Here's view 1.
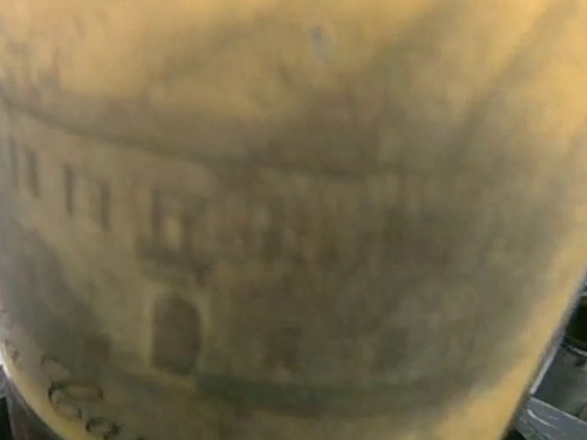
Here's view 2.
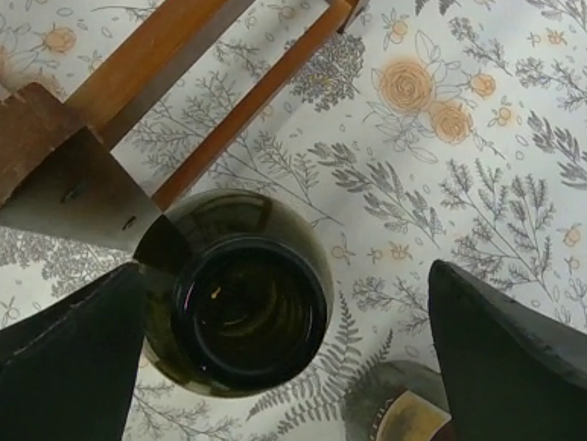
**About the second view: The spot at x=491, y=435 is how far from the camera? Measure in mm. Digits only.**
104

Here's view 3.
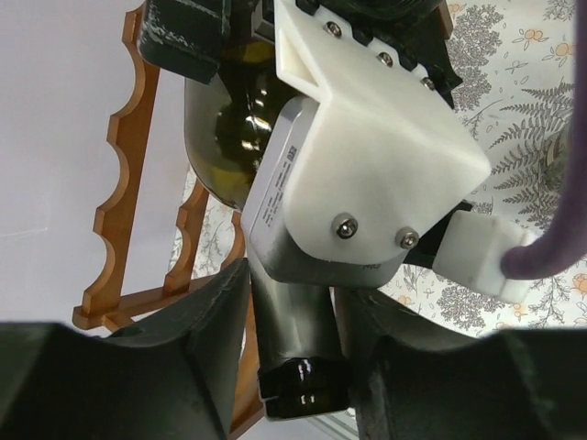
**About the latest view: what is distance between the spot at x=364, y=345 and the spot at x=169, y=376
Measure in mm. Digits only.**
53

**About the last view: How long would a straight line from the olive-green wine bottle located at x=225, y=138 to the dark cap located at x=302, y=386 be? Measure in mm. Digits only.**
95

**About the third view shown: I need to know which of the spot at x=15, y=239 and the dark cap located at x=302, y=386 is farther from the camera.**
spot at x=15, y=239

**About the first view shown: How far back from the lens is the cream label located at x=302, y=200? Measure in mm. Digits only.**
59

